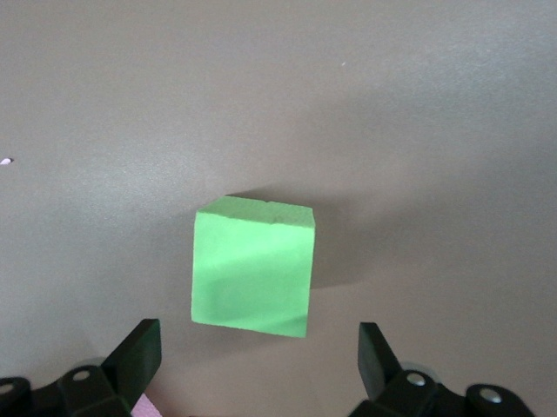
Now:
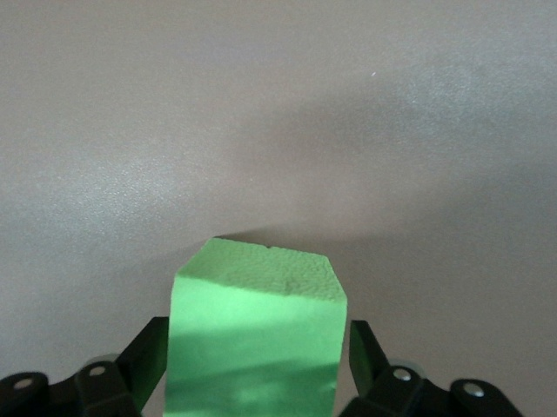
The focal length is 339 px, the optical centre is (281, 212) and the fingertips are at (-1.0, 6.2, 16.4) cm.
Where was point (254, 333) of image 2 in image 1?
[250, 252]
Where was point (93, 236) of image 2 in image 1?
[134, 198]
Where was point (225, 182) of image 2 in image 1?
[233, 153]
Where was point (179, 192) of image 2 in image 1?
[198, 161]
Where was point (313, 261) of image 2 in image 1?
[299, 210]
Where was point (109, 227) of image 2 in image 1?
[146, 190]
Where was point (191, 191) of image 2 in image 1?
[207, 160]
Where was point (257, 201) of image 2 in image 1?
[258, 167]
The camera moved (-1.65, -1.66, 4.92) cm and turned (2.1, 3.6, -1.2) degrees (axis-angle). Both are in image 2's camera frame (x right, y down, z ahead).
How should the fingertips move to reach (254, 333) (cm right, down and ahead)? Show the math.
Same point in image 1: (250, 252)
Lens distortion: small
Without the rotation = (250, 252) rotated by (-2.1, -3.6, 1.2) degrees = (227, 264)
Parallax in y = 264 - 333 = -69 px
Pixels from centre = 264 - 212 = 52 px
Depth = (focal length * move down - pixels from centre * move ahead) / parallax = (339 * (-1.66) - 52 * 4.92) / (-69) = (-562.74 - 255.84) / (-69) = -818.58 / (-69) = 11.9 cm
Right of the camera = (x - centre x) * depth / focal length = (254 - 281) * 11.9 / 339 = -0.9 cm
Down from the camera = (y - centre y) * depth / focal length = (333 - 212) * 11.9 / 339 = 4.2 cm
Offset = (right, down, depth) - fingertips = (-0.9, 4.2, 11.9) - (-1.0, 6.2, 16.4) = (0.1, -2.0, -4.5) cm
Would closing now pinch that exact spot? no
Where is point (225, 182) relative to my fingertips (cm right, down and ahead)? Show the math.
Same point in image 1: (233, 153)
Lens distortion: small, but the point shifts too little to triangulate reliably
Depth by eye: about 16.7 cm
Right of the camera = (x - centre x) * depth / focal length = (225 - 281) * 16.7 / 339 = -2.8 cm
Down from the camera = (y - centre y) * depth / focal length = (182 - 212) * 16.7 / 339 = -1.5 cm
Offset = (right, down, depth) - fingertips = (-2.8, -1.5, 16.7) - (-1.0, 6.2, 16.4) = (-1.8, -7.7, 0.3) cm
Would closing now pinch that exact spot? no
